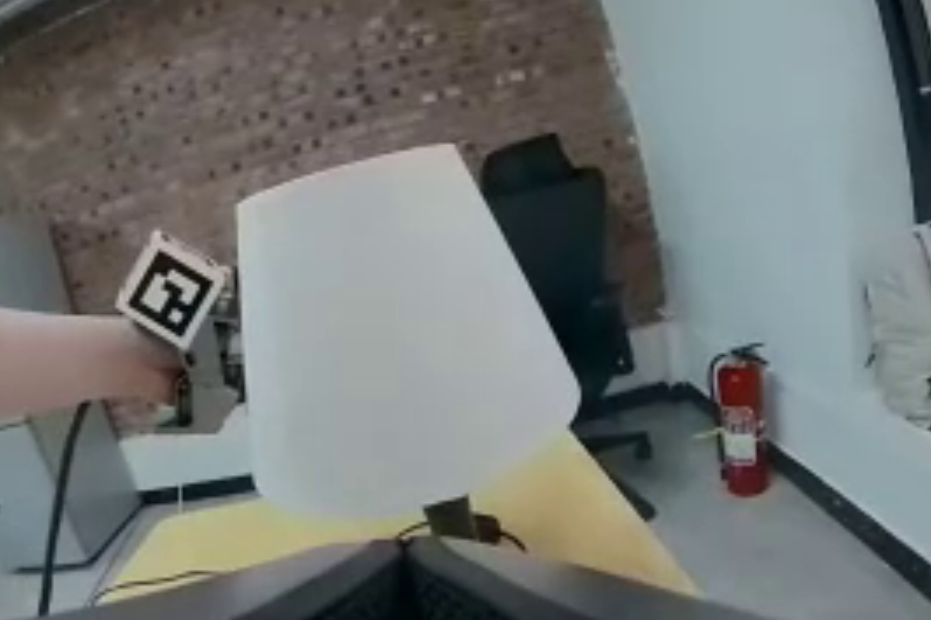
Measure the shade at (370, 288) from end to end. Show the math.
Real span ≈ 17.0 cm
Edge pixels: (334, 172), (437, 500)
Span in pixels = sqrt((437 - 334)^2 + (500 - 172)^2) = 344 px
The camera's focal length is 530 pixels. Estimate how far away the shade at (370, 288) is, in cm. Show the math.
Distance = focal length * real span / span in pixels = 530 * 17.0 / 344 = 26.2 cm
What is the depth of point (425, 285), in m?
0.259
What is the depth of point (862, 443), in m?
1.029
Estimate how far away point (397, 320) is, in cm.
25.5
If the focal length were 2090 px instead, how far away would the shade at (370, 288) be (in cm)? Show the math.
Distance = focal length * real span / span in pixels = 2090 * 17.0 / 344 = 103.3 cm
